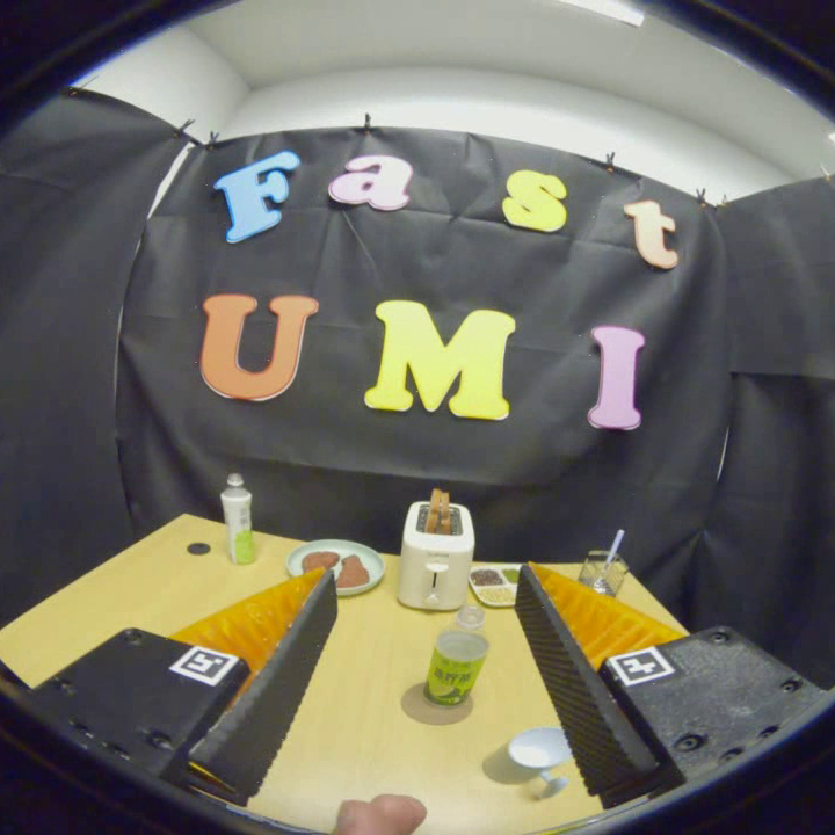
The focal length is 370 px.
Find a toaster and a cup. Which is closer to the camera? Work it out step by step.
Toaster: at (435, 552), depth ~ 57.5 cm
Cup: at (604, 572), depth ~ 64.9 cm
Compare the depths: 57.5 < 64.9
Answer: toaster
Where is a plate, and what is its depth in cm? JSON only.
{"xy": [342, 546], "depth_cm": 76.0}
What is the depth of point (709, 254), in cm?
81.1
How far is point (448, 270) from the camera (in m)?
0.83
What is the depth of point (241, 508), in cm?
64.1
